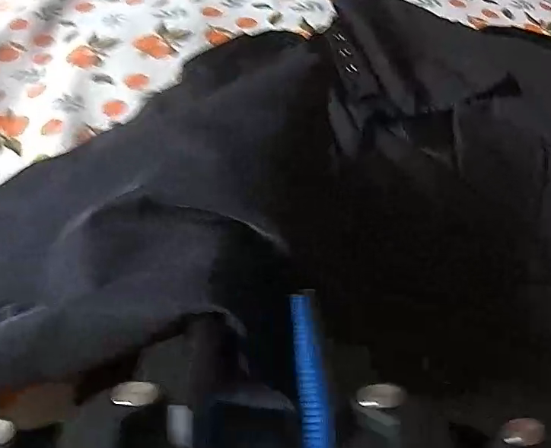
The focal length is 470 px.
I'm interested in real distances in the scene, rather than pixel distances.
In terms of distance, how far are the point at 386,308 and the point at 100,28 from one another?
378 mm

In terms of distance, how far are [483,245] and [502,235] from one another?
1.7 cm

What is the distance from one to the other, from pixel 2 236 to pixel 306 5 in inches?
14.84

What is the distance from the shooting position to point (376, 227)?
265 mm

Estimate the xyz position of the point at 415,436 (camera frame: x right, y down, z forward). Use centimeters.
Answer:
(2.3, 3.5, 6.8)

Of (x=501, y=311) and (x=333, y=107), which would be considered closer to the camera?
(x=501, y=311)

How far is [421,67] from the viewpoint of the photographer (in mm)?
356

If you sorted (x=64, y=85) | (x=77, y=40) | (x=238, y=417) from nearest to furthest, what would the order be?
1. (x=238, y=417)
2. (x=64, y=85)
3. (x=77, y=40)

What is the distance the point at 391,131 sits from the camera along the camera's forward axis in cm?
31.1

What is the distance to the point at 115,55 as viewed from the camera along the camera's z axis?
0.384m

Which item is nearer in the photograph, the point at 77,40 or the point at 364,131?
the point at 364,131

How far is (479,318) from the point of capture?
22.8 centimetres

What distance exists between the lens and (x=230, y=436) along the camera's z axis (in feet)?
0.603

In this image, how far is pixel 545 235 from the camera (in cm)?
26.5

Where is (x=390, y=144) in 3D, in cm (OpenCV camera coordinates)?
(7.7, -5.3, 30.5)

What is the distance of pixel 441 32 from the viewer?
0.381 metres

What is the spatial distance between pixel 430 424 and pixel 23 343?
0.135 metres

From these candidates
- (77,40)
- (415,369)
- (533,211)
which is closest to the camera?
(415,369)

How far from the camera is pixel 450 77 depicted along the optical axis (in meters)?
0.344

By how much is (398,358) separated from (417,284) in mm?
44

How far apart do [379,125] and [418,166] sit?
0.043m

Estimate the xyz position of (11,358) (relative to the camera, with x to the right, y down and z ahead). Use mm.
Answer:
(-94, 50, 144)

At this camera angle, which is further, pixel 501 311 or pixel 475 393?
pixel 501 311
